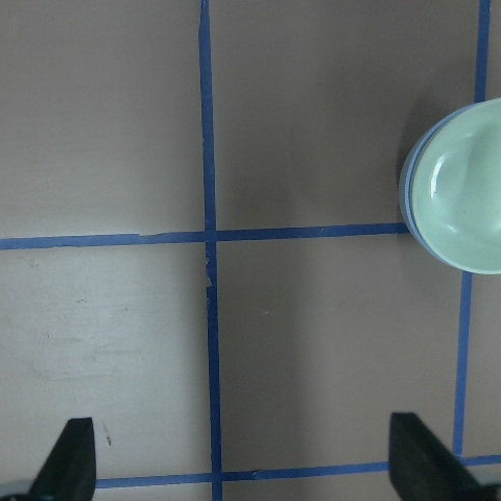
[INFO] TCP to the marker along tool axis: Marker not visible
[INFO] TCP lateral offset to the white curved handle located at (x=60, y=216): No white curved handle in view
